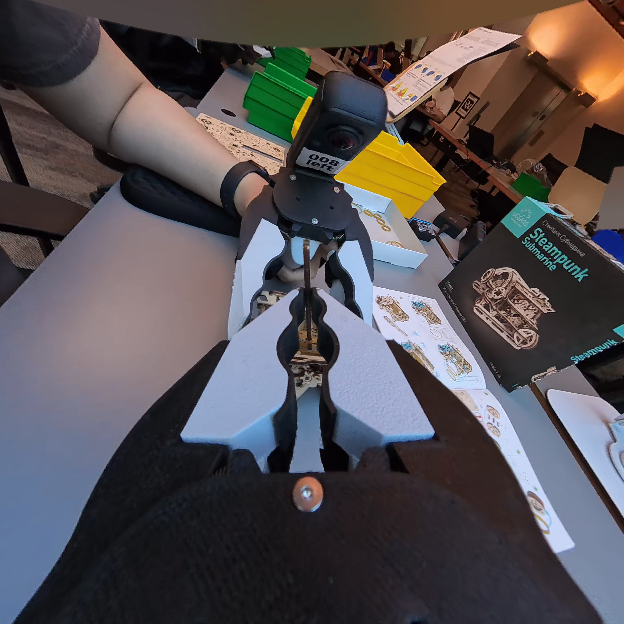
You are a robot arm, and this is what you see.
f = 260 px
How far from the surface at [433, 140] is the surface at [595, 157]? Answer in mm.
I'd say 1641 mm.
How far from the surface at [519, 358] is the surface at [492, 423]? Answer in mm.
I'd say 99 mm.
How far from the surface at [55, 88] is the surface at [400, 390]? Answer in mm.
I'd say 412 mm.
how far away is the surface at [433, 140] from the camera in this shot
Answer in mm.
That's 2788 mm.
